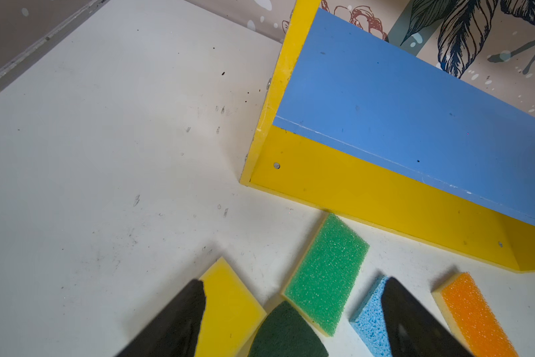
Q: Which side, right or left, should the arm veer to avoid clipping the scourer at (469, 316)?
A: left
Q: Counting sideways only, which of the scourer or the yellow sponge at (234, 313) sits farther from the left side of the frame?
A: the scourer
Q: If the arm picks up objects in order from the right of the image to the left, which does it grab first, the yellow sponge at (234, 313) or the green sponge at (318, 288)?
A: the green sponge
